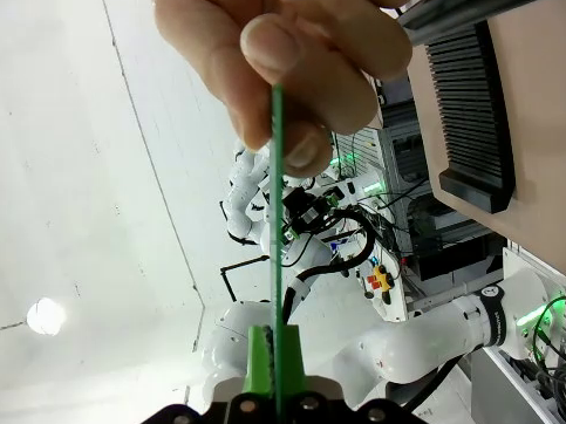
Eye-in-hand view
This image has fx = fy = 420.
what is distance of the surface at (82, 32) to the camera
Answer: 4.31 m or so.
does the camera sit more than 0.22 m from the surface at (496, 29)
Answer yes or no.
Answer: yes
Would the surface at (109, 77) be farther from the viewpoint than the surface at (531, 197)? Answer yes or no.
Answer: yes
